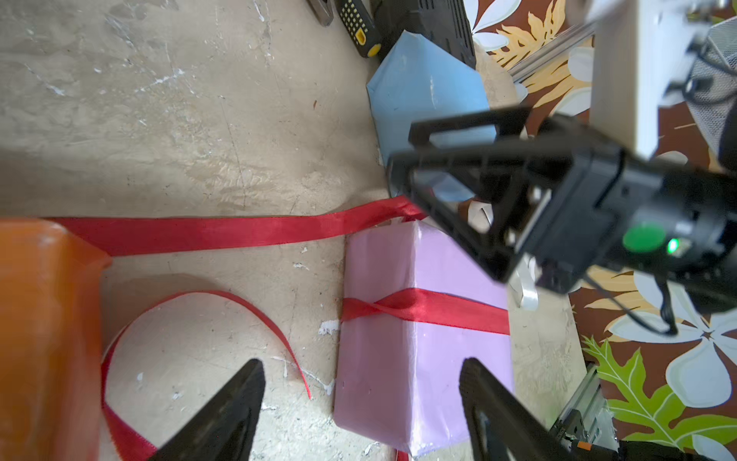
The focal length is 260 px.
- Do you know how far the fingertips are from the red ribbon?
- 8.1 cm
